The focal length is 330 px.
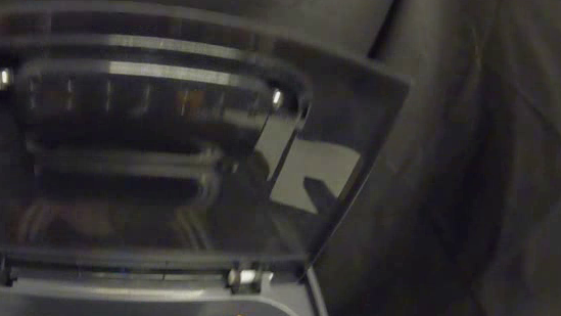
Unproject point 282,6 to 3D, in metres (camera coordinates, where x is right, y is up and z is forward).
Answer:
(0.034, 0.358, 0.643)

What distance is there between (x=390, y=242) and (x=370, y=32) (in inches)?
22.49

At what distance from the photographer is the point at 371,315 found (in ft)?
2.571

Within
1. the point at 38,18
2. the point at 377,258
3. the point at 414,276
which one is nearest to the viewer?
the point at 38,18

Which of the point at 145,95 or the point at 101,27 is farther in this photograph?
the point at 145,95

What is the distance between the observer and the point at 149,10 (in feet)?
0.490

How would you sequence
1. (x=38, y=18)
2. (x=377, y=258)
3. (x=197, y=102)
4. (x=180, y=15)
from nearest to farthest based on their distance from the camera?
(x=38, y=18) < (x=180, y=15) < (x=197, y=102) < (x=377, y=258)

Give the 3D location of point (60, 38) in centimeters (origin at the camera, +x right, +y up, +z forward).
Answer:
(-10.3, 7.5, 13.4)

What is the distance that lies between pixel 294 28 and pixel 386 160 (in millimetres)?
396

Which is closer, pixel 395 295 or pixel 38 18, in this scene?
pixel 38 18

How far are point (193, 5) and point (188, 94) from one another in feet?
1.595

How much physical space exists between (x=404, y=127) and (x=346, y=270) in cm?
44.5

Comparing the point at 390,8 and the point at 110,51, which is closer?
the point at 110,51

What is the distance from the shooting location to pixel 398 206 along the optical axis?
770 millimetres

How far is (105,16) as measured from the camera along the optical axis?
139 mm

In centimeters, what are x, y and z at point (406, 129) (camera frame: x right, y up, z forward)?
(30.4, 8.1, 75.4)

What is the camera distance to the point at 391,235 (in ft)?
2.544

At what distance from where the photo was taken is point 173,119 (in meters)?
0.189

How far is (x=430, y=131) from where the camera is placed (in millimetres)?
705

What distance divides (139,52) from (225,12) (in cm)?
51.5

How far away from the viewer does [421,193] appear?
2.373 feet

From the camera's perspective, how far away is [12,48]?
0.402 feet
